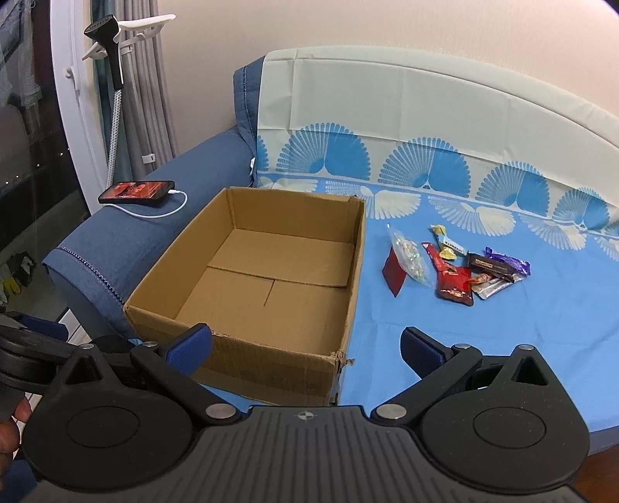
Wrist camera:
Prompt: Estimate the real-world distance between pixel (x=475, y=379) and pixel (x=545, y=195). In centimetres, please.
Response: roughly 90.0 centimetres

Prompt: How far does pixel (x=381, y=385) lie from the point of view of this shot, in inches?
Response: About 14.7 inches.

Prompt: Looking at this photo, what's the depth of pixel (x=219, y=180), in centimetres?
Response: About 62.7 centimetres from the camera.

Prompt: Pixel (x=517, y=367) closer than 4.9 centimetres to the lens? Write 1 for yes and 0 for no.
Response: 0

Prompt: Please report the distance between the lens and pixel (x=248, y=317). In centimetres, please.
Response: 44.0 centimetres.

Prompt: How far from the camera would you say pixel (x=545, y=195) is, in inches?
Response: Its depth is about 25.2 inches.

